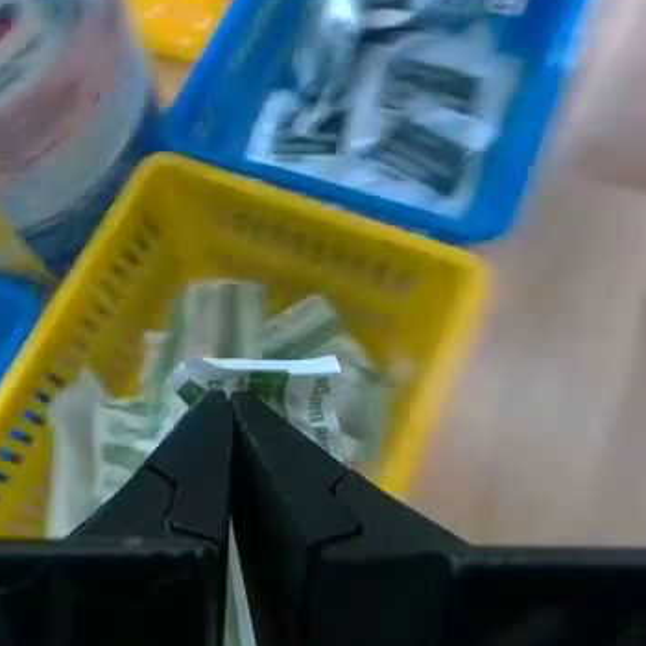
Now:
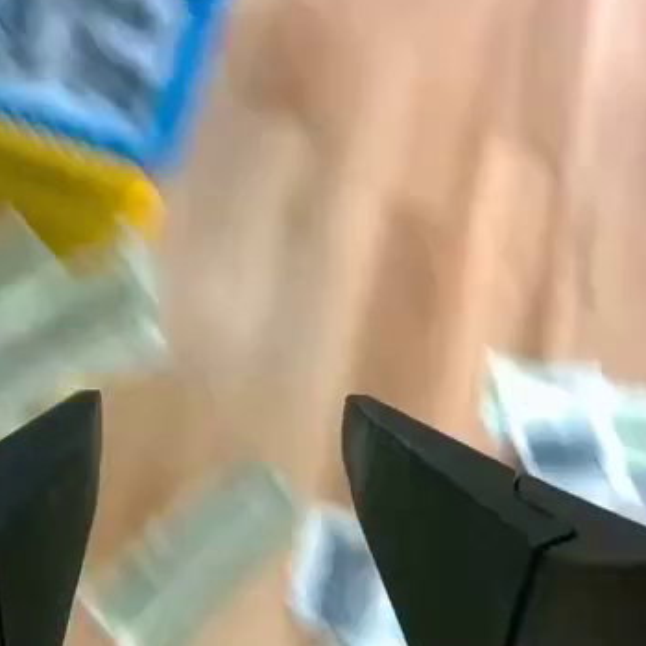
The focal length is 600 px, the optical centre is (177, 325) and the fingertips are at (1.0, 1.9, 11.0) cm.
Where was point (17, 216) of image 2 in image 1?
[326, 310]
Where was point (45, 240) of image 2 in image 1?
[354, 335]
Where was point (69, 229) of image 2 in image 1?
[385, 320]
